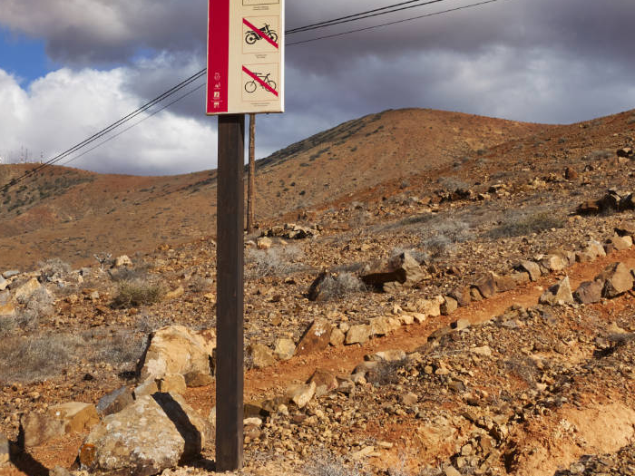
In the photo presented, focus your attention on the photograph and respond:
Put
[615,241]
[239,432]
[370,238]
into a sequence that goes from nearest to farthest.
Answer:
[239,432] < [615,241] < [370,238]

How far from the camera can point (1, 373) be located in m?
11.8

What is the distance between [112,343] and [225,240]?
5526 millimetres

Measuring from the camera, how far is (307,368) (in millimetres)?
10078

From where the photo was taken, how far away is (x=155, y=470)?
23.3 ft

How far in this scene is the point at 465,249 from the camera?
14.7 metres

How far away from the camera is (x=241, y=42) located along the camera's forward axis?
23.5 feet

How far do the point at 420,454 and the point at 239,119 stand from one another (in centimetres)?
331

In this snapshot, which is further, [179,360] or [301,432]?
[179,360]

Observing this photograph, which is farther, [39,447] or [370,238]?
[370,238]

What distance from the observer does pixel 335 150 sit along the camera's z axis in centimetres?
7600

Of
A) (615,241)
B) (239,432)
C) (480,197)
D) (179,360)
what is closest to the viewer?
(239,432)

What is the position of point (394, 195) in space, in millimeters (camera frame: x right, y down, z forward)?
(2414, -1455, 27313)

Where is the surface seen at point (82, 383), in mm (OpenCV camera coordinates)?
(-3102, 1879, 10644)

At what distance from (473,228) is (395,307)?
19.6 feet

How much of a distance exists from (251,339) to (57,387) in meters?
2.63

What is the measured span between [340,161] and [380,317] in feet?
201

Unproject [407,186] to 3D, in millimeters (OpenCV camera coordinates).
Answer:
(3106, -1904, 29674)

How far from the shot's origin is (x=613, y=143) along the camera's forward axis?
29.0 m

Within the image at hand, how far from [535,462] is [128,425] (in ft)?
11.4

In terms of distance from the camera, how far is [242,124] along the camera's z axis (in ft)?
24.2

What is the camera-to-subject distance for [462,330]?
1009 cm

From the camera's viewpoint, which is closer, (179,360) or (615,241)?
(179,360)
